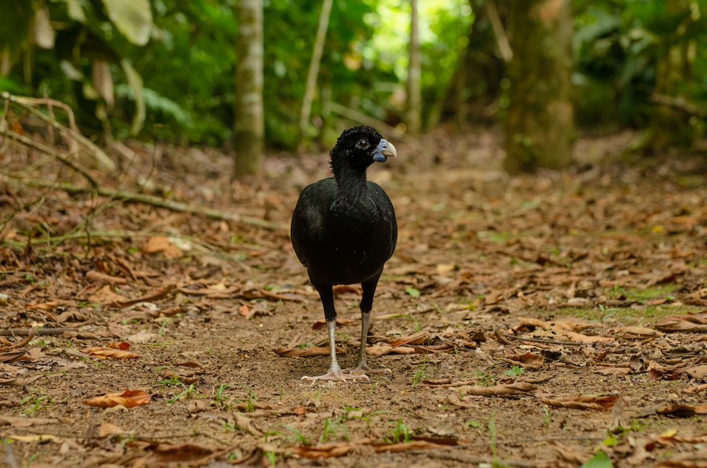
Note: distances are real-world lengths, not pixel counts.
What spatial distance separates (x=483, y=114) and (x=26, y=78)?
17177mm

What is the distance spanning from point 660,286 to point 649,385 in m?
2.06

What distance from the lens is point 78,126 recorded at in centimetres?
764

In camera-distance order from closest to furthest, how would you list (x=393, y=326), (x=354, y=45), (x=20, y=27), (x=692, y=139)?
(x=393, y=326)
(x=20, y=27)
(x=692, y=139)
(x=354, y=45)

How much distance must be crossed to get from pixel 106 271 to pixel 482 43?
19524 mm

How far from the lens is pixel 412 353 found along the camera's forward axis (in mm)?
4211

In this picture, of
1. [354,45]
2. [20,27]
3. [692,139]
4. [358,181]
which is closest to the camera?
[358,181]

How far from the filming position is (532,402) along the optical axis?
10.1ft

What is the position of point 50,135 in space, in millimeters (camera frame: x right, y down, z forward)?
(-2555, -831, 5703)

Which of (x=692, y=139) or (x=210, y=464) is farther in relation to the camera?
(x=692, y=139)

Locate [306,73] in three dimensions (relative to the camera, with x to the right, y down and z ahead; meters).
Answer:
(-1.08, -3.64, 15.33)

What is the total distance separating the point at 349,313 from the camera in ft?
17.4

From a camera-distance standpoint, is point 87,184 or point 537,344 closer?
point 537,344

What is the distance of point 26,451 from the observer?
2.55 m

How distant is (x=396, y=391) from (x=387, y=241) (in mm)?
916

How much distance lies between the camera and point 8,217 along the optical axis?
4.96 metres

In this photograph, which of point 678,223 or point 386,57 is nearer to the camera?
point 678,223

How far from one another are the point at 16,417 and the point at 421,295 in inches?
131

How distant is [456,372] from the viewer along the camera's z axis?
12.0 feet

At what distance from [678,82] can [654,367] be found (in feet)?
31.2

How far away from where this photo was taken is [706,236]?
6266 millimetres

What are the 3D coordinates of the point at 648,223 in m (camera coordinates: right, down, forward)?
(3.16, -0.11, 7.24)

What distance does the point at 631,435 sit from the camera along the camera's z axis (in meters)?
2.61
